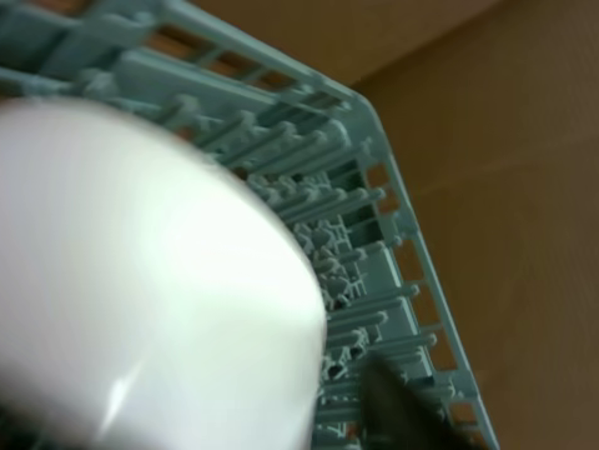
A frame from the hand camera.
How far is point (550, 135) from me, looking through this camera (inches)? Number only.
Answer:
20.0
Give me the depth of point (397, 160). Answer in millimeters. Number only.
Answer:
601
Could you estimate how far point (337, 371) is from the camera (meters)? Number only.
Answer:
0.385
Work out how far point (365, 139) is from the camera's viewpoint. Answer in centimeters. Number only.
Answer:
49.4
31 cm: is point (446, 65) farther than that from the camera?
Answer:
yes
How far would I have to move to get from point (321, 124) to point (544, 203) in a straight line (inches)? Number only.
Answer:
11.5
